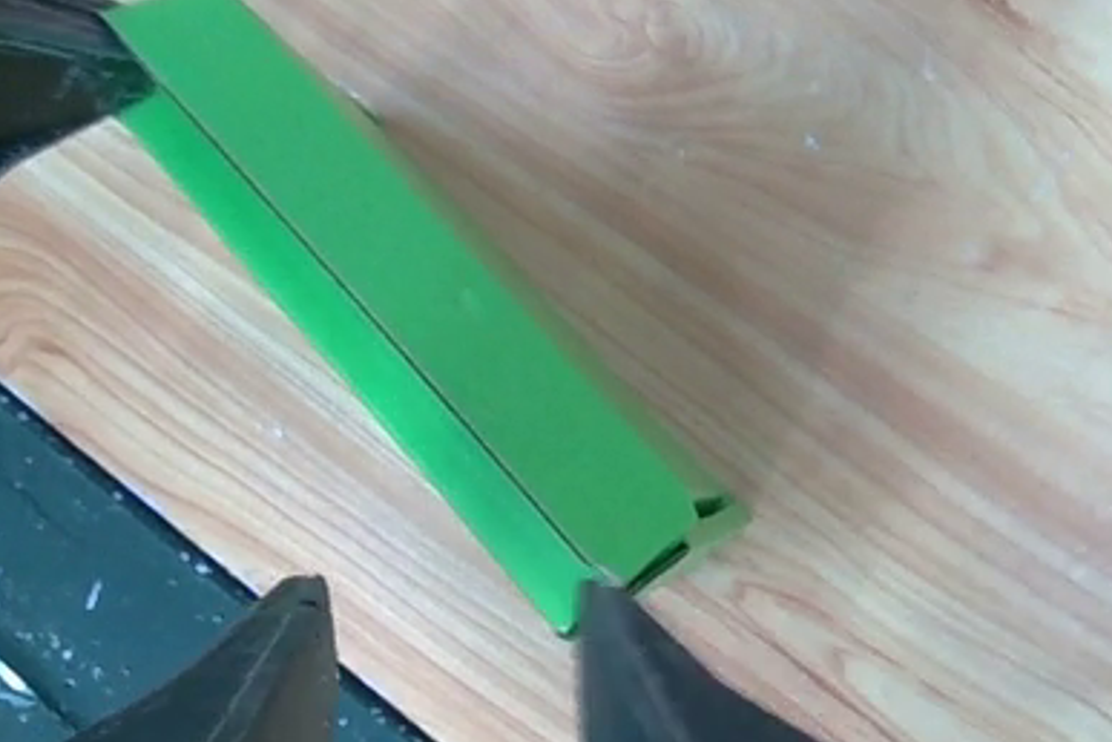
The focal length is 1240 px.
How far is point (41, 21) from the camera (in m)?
0.186
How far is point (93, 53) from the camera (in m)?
0.195
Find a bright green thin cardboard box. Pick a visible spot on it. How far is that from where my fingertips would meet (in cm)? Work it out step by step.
Where the fingertips would meet: at (415, 614), depth ≈ 14.9 cm
Bright green thin cardboard box: at (581, 498), depth ≈ 17.9 cm
Forward = object depth - fingertip depth = 17.9 - 14.9 = 3.0 cm
Right of the fingertips ≈ 2.3 cm
Down from the fingertips ≈ -1.3 cm
Total distance = √(forward² + right² + down²) = √(3.0² + 2.3² + (-1.3)²) = 4.0 cm
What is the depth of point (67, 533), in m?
0.333
